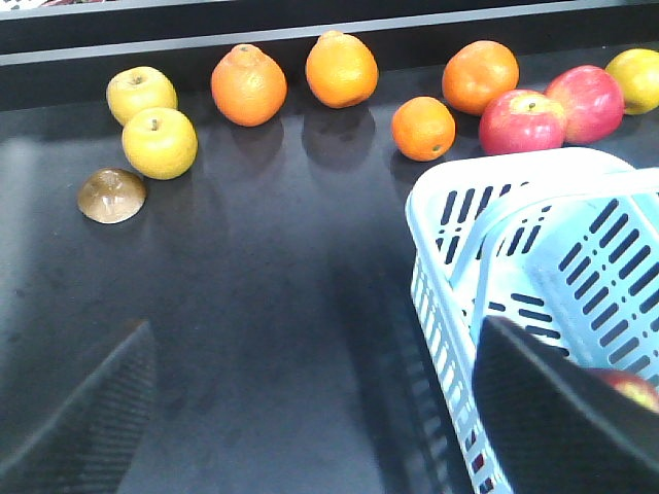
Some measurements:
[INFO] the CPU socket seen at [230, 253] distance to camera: no CPU socket visible
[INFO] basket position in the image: [515, 269]
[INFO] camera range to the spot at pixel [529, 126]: 56.7 centimeters
